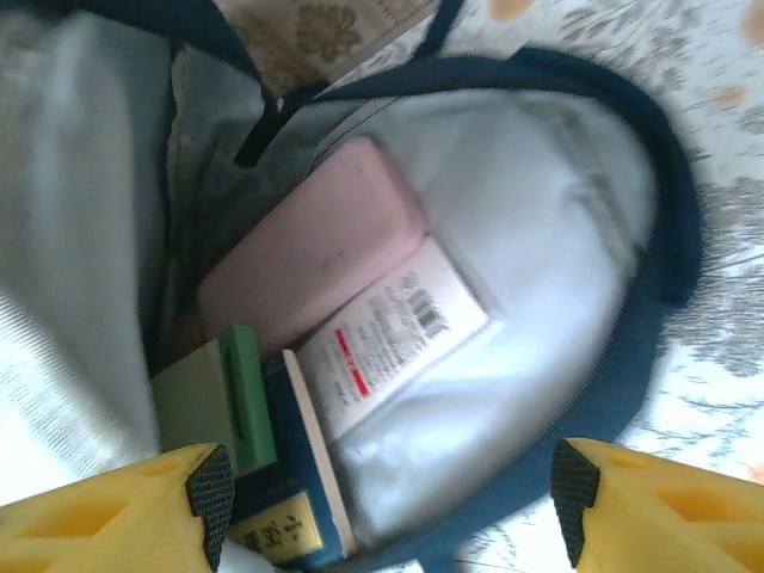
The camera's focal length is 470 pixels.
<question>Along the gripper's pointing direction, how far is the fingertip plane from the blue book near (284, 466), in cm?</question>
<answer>13.7 cm.</answer>
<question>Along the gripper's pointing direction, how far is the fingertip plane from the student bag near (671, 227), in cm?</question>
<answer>18.0 cm.</answer>
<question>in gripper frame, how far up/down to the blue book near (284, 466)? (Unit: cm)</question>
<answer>14.4 cm down.</answer>
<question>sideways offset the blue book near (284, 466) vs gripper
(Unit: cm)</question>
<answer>6.1 cm left.</answer>
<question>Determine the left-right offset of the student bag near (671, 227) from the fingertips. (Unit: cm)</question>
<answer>16.2 cm right.</answer>
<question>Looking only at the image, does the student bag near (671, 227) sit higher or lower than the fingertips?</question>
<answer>Higher.</answer>
